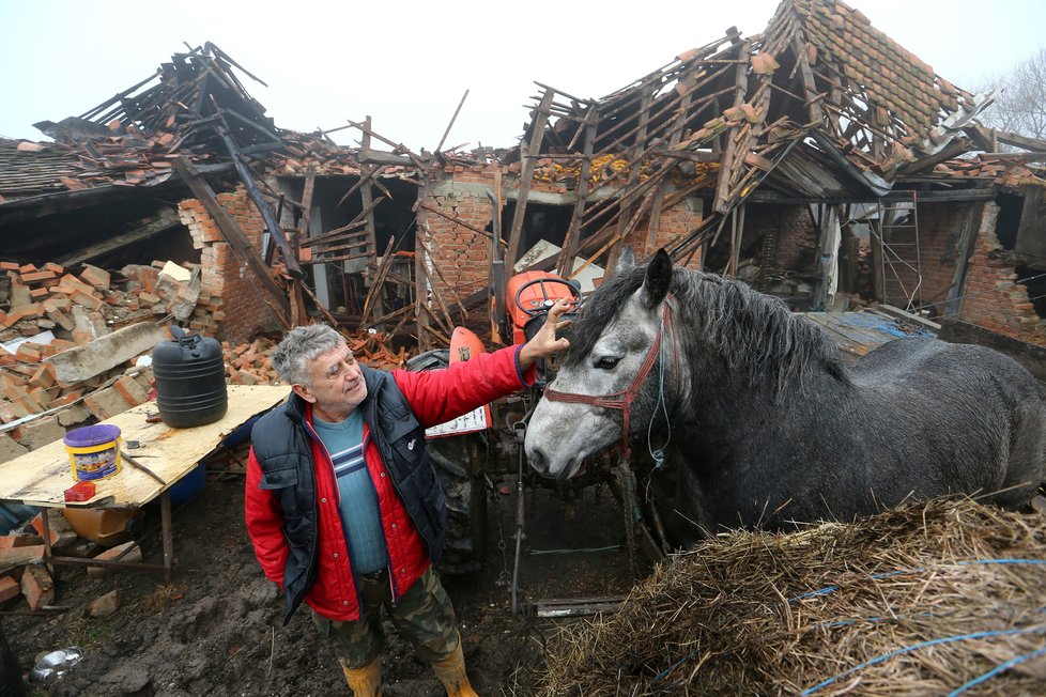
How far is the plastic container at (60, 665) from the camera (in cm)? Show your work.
Edges: (30, 676), (81, 651)
Actual span ≈ 34.9 cm
Span in pixels = √((81 − 30)² + (676 − 651)²) = 57 px
Focal length ≈ 460 px
Distance = focal length × actual span / span in pixels = 460 × 34.9 / 57 = 281.6 cm
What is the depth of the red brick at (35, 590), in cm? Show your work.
Edges: (37, 564), (37, 610)
Actual span ≈ 33.5 cm
Span in pixels = 610 − 564 = 46 px
Distance = focal length × actual span / span in pixels = 460 × 33.5 / 46 = 335.0 cm
